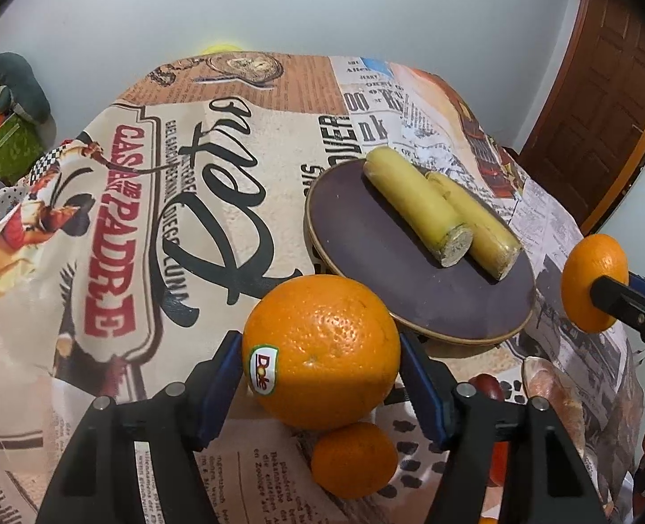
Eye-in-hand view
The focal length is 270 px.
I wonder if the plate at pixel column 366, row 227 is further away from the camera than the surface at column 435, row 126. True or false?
false

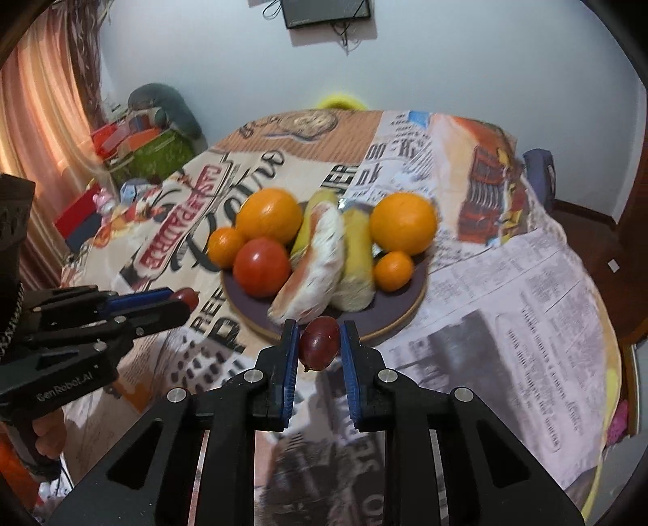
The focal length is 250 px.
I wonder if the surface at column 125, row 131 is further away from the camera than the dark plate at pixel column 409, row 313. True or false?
true

